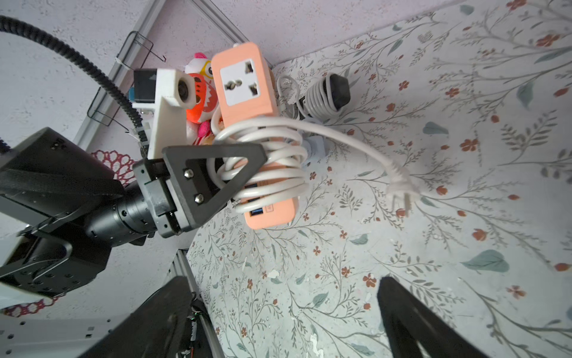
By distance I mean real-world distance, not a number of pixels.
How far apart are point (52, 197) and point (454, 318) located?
0.38 meters

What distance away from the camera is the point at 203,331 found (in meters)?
0.47

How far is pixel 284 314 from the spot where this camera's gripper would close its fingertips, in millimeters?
299

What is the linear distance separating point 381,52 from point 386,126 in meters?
0.16

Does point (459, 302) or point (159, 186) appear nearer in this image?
point (159, 186)

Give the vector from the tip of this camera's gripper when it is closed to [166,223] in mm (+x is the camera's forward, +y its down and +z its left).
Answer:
(57, -17, 89)

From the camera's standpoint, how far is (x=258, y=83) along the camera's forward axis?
17.2 centimetres

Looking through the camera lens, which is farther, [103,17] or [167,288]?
[103,17]

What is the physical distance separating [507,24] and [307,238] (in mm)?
399

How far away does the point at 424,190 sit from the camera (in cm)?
26.2

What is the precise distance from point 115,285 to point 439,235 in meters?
0.89

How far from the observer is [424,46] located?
33.6 centimetres

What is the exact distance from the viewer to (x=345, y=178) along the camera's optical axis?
353 millimetres

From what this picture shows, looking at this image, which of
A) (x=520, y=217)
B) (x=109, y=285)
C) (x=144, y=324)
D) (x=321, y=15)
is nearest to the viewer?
(x=144, y=324)

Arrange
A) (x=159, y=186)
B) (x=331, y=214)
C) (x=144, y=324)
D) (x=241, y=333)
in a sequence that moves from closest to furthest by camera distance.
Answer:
(x=144, y=324), (x=159, y=186), (x=331, y=214), (x=241, y=333)

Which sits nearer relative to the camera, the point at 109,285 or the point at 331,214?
the point at 331,214

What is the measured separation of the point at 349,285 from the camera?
0.28 meters

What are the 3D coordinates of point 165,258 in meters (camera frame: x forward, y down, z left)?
(0.732, 0.284, 0.434)

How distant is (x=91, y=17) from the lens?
0.50 metres

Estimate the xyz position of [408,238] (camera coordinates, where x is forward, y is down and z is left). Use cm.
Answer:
(25.5, 7.5, -15.9)

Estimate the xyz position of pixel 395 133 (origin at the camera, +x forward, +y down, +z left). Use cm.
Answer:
(31.7, -6.2, -17.7)

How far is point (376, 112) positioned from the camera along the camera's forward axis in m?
0.36

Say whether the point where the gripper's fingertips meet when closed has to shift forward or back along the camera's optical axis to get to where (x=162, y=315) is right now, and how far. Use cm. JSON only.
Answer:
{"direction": "back", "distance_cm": 1.8}

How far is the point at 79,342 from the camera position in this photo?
13.58 inches

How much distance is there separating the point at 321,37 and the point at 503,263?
1.889ft

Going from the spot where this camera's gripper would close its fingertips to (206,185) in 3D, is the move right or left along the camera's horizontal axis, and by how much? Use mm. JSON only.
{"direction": "left", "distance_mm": 62}

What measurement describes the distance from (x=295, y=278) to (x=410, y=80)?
36.8 cm
